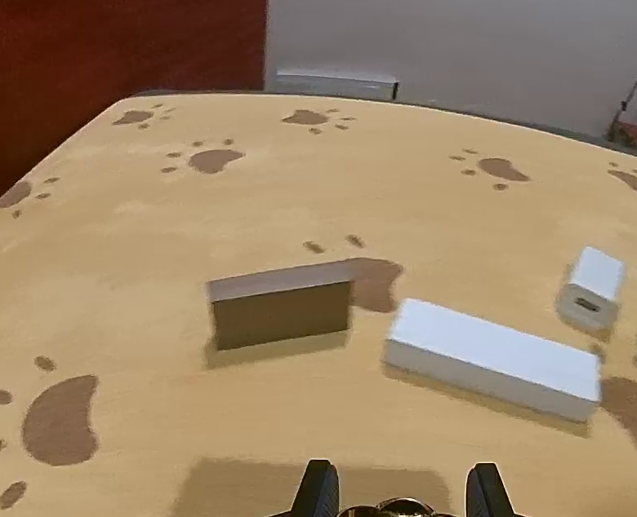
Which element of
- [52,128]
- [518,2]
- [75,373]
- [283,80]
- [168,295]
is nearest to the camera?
[75,373]

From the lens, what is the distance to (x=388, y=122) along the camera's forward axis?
1.453 ft

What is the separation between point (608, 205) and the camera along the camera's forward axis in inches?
13.73

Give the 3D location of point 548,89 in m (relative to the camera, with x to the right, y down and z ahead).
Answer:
(0.756, -0.614, 1.545)

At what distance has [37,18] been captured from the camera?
0.361m

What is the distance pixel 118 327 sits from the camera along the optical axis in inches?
8.56

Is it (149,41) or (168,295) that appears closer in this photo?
(168,295)

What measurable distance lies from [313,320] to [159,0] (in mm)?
623

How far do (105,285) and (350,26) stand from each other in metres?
1.525

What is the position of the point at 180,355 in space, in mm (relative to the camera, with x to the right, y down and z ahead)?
(-59, 39, 204)

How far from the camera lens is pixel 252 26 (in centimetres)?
129.9

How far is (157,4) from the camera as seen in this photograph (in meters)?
0.624

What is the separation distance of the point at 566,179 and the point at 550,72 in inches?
54.98

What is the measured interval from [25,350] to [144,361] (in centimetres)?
6.3

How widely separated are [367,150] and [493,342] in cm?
22.8

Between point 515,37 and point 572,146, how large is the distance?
4.138ft

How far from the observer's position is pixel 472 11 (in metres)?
1.457

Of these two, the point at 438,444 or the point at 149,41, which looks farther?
the point at 149,41

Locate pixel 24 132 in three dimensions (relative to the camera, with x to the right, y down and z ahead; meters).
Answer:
(-0.251, -0.116, 0.368)

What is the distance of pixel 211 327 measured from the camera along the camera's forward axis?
0.219 metres

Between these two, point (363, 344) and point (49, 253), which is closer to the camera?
point (363, 344)

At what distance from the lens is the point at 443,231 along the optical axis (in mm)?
292

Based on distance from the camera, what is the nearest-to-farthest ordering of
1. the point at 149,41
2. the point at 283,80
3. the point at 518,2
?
the point at 149,41, the point at 518,2, the point at 283,80
